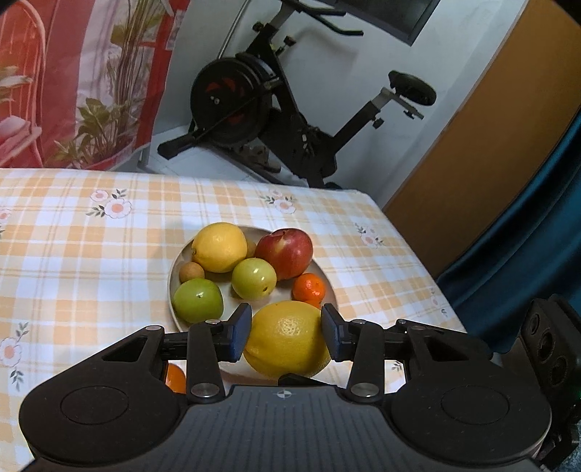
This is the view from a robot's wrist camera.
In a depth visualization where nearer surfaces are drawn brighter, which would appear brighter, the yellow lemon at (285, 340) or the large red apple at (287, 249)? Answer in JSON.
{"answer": "the yellow lemon"}
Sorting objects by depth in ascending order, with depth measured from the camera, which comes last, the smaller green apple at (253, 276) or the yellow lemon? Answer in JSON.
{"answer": "the smaller green apple"}
